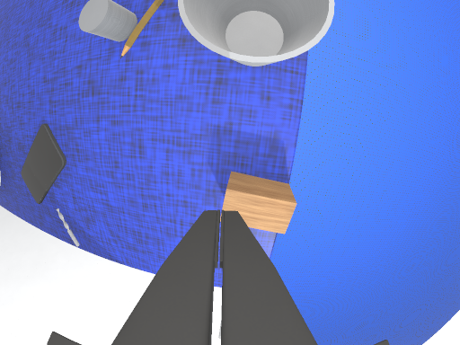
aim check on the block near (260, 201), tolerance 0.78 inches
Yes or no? no
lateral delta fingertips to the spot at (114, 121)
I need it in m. 0.116 meters to the left, roughly.
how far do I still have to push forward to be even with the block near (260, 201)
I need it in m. It's 0.050 meters.
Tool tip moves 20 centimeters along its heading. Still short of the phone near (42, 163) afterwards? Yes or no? no
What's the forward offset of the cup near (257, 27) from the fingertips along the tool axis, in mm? 98 millimeters ahead.
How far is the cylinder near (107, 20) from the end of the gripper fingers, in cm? About 17.3 centimeters.
